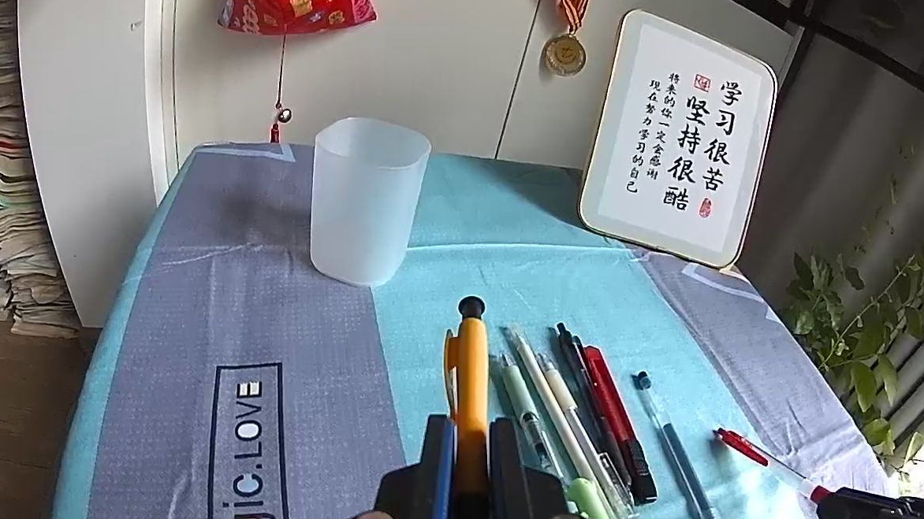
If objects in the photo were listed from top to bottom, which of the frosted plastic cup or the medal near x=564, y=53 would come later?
the frosted plastic cup
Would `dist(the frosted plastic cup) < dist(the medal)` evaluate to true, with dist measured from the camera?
yes
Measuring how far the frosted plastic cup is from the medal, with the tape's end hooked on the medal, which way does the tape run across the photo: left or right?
left
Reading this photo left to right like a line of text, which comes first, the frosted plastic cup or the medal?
the frosted plastic cup
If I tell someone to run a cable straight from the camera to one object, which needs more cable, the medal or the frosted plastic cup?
the medal
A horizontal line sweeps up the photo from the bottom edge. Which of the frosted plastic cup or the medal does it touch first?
the frosted plastic cup
